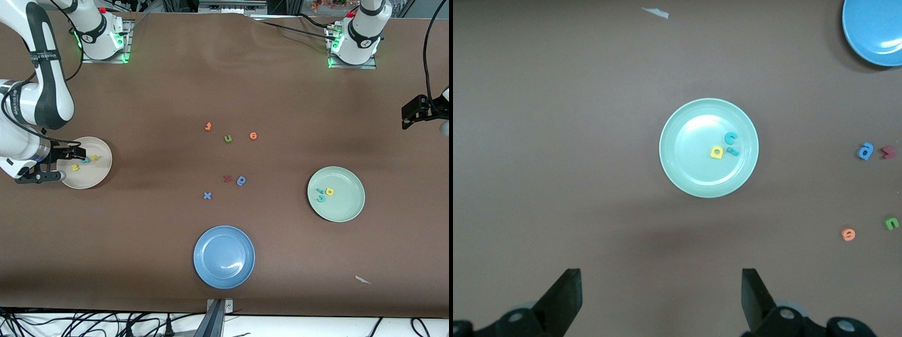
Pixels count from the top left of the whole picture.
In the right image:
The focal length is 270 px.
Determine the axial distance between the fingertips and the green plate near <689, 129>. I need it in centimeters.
39.9 centimeters
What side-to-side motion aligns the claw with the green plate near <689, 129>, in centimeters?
right: 2.9 centimeters
